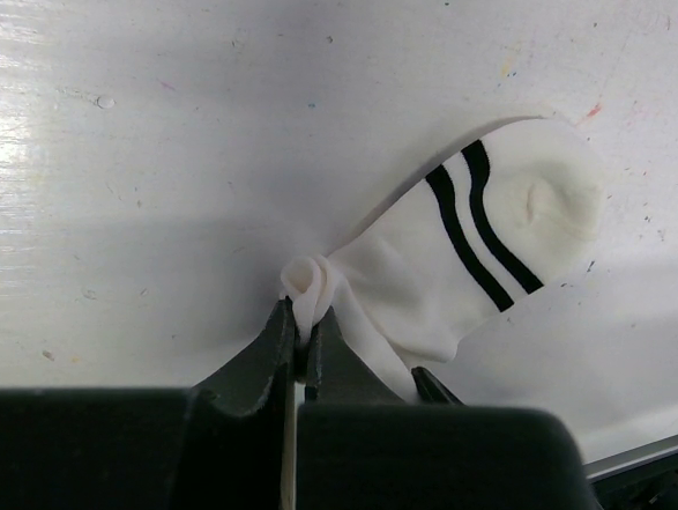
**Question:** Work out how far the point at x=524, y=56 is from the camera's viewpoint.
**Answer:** 14.4 cm.

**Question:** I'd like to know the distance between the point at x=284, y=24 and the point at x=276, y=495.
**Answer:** Best guess: 10.4 cm.

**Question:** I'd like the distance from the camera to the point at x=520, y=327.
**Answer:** Somewhere near 21.7 cm.

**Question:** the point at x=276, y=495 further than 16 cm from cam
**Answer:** no

